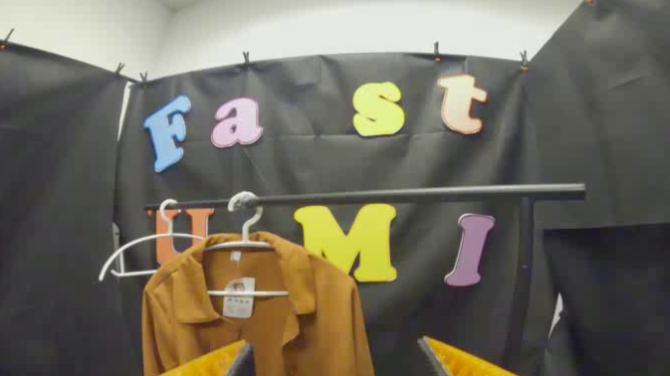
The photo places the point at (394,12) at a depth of 153.9 centimeters.
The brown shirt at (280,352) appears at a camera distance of 49.9 centimeters.
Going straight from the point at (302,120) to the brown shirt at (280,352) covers 95.6 centimeters.
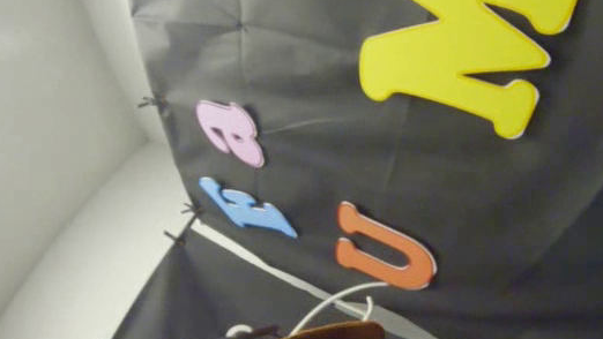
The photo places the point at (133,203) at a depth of 229.9 centimeters.
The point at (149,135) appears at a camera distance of 253.5 centimeters.
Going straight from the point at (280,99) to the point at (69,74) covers 179.8 centimeters.
